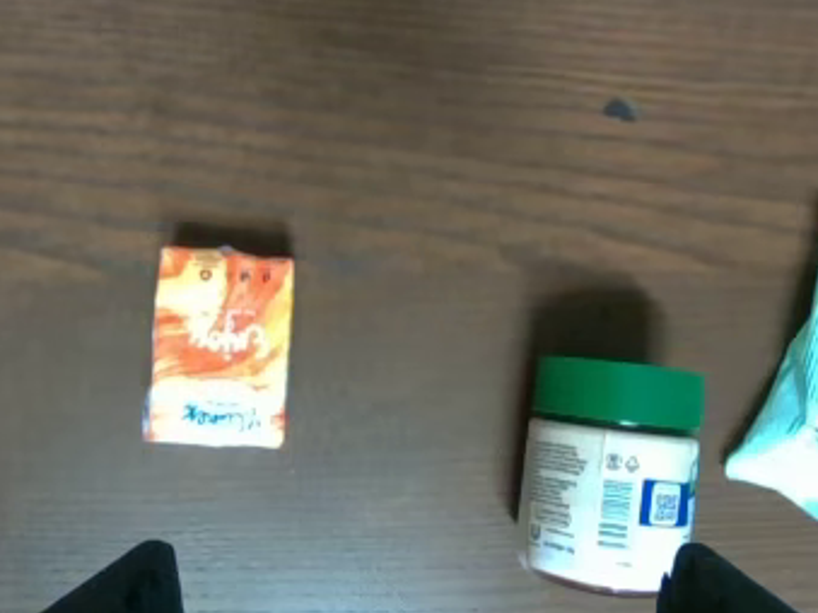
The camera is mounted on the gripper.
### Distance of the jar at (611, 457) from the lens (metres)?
Approximately 0.284 metres.

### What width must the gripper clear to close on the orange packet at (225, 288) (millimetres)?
51 millimetres, roughly.

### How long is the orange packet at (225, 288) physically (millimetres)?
Estimated 74 millimetres.

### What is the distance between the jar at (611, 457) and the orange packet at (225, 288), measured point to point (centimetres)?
Just about 15.7 centimetres.

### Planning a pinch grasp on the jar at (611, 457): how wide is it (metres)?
Close to 0.063 metres.

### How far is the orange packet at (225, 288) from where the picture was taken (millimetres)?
It's about 300 millimetres away.

